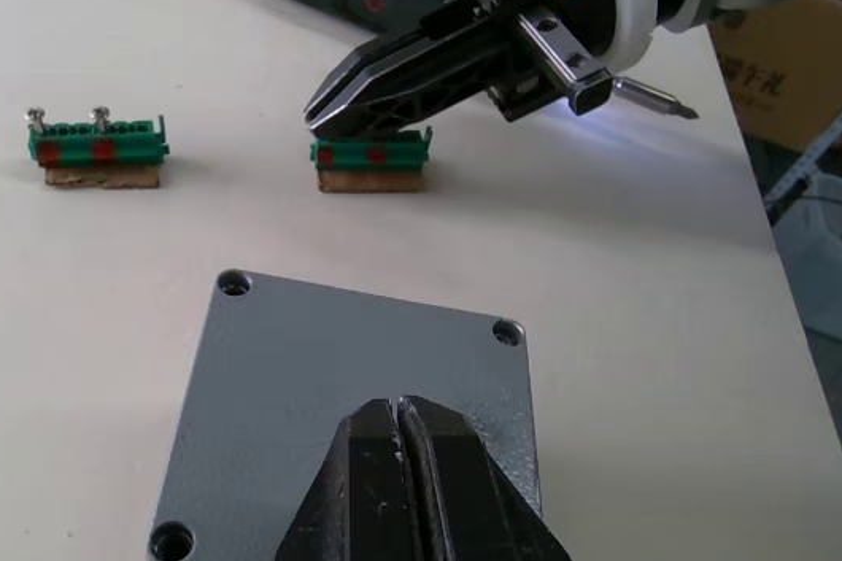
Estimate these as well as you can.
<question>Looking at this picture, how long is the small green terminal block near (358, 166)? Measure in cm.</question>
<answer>~4.4 cm</answer>
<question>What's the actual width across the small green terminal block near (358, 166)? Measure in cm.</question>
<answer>~2.0 cm</answer>
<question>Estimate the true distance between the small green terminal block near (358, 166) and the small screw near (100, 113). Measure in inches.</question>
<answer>~3.9 in</answer>
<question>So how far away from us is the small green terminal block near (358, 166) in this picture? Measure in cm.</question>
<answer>~25.1 cm</answer>
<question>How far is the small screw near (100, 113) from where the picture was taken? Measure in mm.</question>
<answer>~222 mm</answer>
